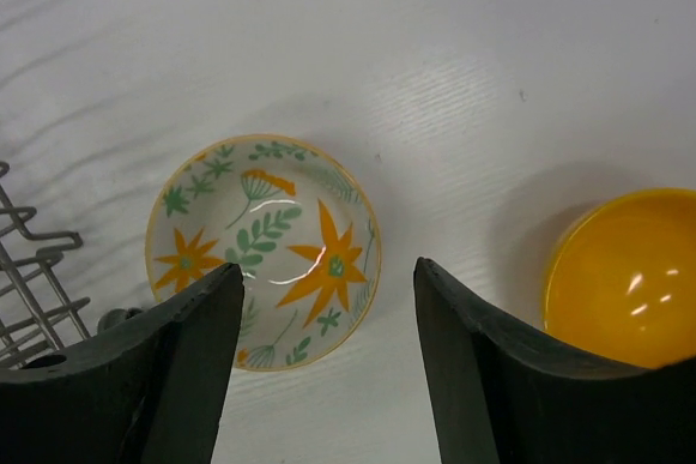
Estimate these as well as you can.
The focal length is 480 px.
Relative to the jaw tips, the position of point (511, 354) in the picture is lower.
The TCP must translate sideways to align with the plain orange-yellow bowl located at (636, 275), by 17 centimeters to the right.
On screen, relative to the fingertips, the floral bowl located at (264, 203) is higher.
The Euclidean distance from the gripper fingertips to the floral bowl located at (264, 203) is 14 centimeters.
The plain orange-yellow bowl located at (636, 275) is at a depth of 26 centimeters.
